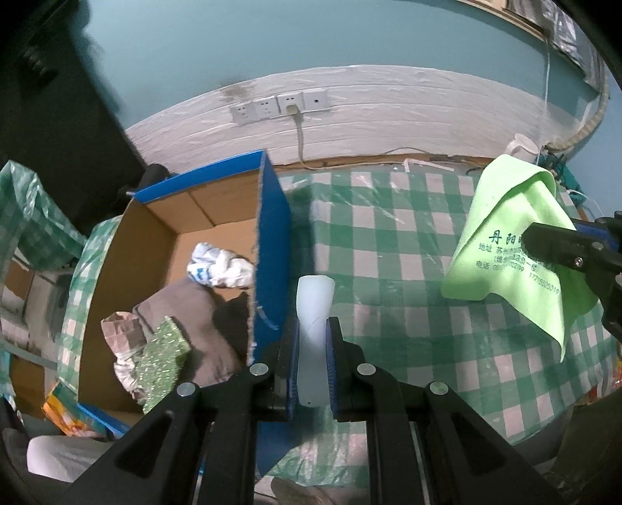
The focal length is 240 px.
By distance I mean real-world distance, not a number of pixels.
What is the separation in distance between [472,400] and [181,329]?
0.320m

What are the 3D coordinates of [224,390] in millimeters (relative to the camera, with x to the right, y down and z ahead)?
(-29, 43, 68)

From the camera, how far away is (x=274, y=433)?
0.486ft

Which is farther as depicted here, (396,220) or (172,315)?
(396,220)

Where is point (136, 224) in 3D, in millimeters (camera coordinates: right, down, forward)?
(-259, -55, 284)

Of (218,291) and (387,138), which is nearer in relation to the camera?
(218,291)

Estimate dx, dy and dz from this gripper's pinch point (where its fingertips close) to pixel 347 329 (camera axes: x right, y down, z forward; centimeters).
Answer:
(4.0, 3.7, 11.1)

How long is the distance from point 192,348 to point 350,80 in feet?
2.659

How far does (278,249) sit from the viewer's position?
0.238 metres

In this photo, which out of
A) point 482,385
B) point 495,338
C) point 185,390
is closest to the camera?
point 185,390

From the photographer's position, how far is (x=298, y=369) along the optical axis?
0.120 m

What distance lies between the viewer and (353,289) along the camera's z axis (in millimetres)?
263

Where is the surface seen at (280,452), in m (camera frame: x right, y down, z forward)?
(-0.025, 0.161, 0.152)

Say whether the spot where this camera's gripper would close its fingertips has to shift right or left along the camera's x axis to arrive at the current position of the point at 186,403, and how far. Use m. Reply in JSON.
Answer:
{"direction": "left", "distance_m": 0.040}

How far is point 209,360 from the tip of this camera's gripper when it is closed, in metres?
0.116

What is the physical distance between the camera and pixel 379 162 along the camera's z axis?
87.6cm

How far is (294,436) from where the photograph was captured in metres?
0.192

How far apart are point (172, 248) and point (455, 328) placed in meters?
0.431

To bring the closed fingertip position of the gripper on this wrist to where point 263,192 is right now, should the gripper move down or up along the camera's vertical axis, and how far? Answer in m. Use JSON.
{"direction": "up", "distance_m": 0.098}

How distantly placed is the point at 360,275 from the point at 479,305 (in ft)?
0.543

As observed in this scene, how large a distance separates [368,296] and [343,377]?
0.189 metres

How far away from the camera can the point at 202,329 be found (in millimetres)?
210

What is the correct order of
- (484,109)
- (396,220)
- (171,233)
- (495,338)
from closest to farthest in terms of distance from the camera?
(495,338) → (396,220) → (171,233) → (484,109)

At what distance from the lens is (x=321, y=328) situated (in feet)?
0.402

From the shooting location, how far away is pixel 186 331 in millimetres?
203

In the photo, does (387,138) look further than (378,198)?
Yes

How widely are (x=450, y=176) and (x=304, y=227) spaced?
24.9cm
